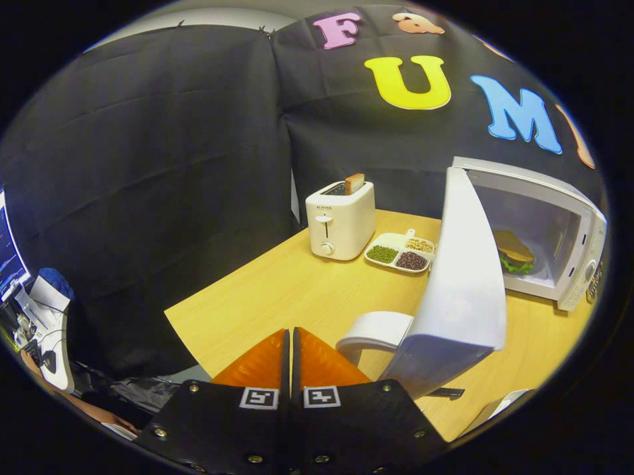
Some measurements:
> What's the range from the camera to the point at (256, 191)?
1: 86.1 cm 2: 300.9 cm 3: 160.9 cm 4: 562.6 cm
1
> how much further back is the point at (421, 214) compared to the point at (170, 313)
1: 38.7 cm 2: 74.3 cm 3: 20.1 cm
1
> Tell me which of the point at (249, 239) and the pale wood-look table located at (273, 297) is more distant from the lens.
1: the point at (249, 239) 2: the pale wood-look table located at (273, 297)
1
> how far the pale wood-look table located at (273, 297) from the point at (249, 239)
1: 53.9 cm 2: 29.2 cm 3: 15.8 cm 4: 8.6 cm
1
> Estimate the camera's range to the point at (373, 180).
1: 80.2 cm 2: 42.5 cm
1
